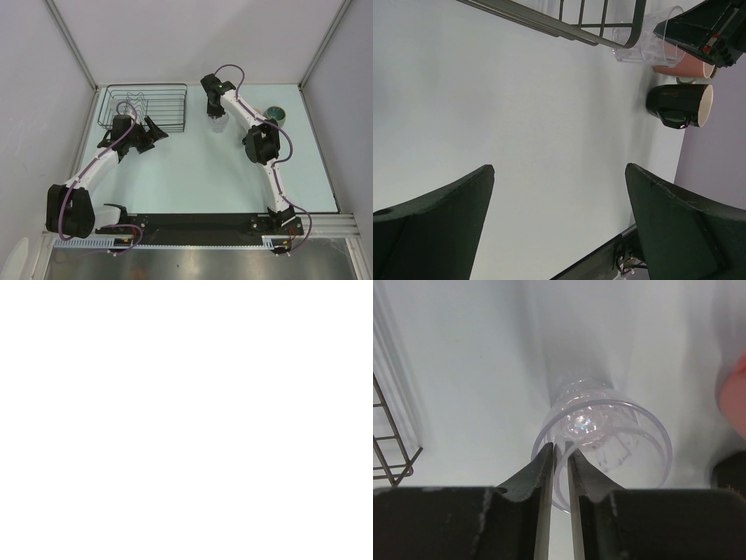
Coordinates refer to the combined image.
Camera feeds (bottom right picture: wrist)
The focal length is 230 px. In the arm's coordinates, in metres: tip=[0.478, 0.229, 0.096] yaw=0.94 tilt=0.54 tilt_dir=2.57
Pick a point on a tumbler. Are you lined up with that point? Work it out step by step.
Tumbler: pixel (606, 434)
Spot straight below the gripper: (564, 412)
Error right in the image ≈ 0.042 m
Error up in the image ≈ -0.018 m
Image right, in the arm's axes = (cos(yaw), sin(yaw)) = (cos(0.94), sin(0.94)) = (0.590, 0.808)
Image up, in the arm's axes = (-sin(yaw), cos(yaw)) = (-0.808, 0.590)
Move = error right * image right + error up * image up = 0.042 * (0.590, 0.808) + (-0.018) * (-0.808, 0.590) = (0.039, 0.023) m
Target = tip + move = (0.478, 0.229) + (0.039, 0.023) = (0.517, 0.252) m
Length of the move = sqrt(0.039^2 + 0.023^2) = 0.045 m
Lined up (within 0.02 m)? 0.045 >= 0.02, so no
